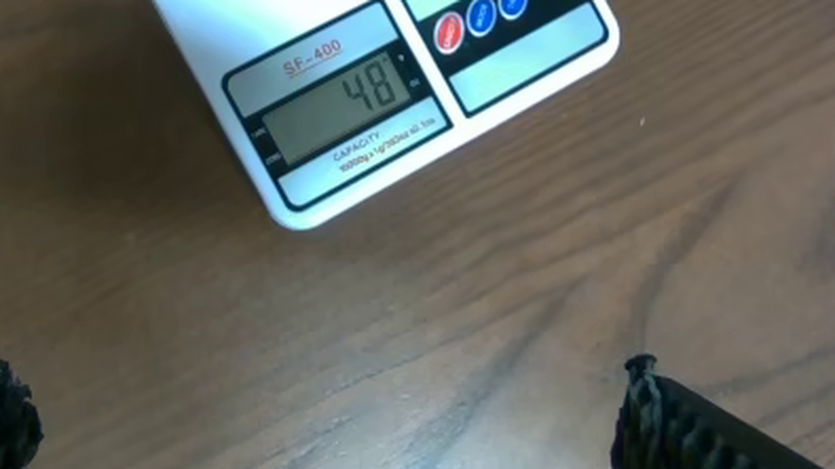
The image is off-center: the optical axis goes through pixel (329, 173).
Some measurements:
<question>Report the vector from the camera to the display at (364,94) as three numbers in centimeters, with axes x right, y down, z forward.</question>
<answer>(1.2, -2.8, 24.9)</answer>
